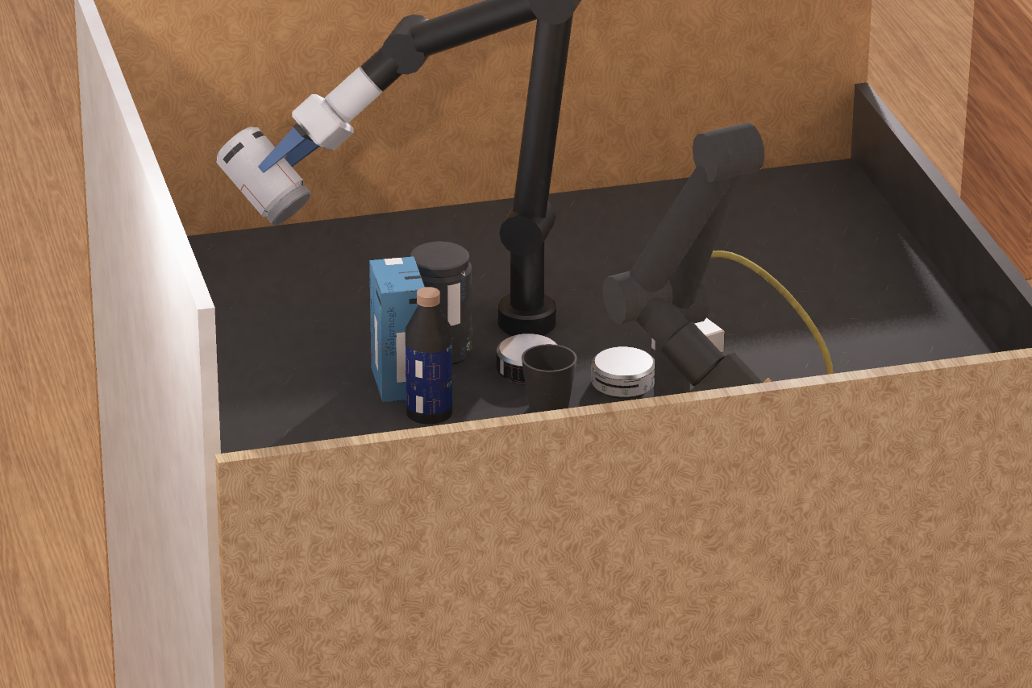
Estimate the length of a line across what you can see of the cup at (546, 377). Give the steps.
Physical span ≈ 6.4 cm
Endpoints: (525, 380), (574, 374)
Span in the image = √((574 - 525)² + (380 - 374)²) = 49 px
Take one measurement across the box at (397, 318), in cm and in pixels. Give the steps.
Physical span ≈ 18.7 cm
Endpoints: (396, 258), (399, 400)
Span in the image = √((399 - 396)² + (400 - 258)²) = 142 px
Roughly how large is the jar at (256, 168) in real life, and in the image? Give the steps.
Physical span ≈ 13.3 cm
Endpoints: (231, 138), (295, 213)
Span in the image = √((295 - 231)² + (213 - 138)²) = 99 px
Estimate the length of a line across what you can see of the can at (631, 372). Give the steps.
Physical span ≈ 8.2 cm
Endpoints: (592, 372), (654, 372)
Span in the image = 654 - 592 = 62 px
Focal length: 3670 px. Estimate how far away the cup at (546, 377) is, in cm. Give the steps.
Depth = focal length · physical span / span in the image = 3670 · 6.4 / 49 = 479.3 cm
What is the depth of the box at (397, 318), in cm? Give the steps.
Depth = focal length · physical span / span in the image = 3670 · 18.7 / 142 = 483.3 cm
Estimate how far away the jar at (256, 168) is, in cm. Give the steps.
Depth = focal length · physical span / span in the image = 3670 · 13.3 / 99 = 493.0 cm
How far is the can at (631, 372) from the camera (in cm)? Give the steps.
Depth = focal length · physical span / span in the image = 3670 · 8.2 / 62 = 485.4 cm
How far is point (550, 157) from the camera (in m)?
4.863
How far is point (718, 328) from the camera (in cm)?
493.4
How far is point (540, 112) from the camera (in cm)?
482.1
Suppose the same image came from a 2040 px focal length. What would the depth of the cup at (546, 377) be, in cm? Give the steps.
Depth = focal length · physical span / span in the image = 2040 · 6.4 / 49 = 266.4 cm
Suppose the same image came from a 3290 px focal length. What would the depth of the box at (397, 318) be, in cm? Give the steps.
Depth = focal length · physical span / span in the image = 3290 · 18.7 / 142 = 433.3 cm
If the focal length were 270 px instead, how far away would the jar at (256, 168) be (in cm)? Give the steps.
Depth = focal length · physical span / span in the image = 270 · 13.3 / 99 = 36.3 cm
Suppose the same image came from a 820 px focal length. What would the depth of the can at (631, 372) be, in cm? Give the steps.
Depth = focal length · physical span / span in the image = 820 · 8.2 / 62 = 108.5 cm
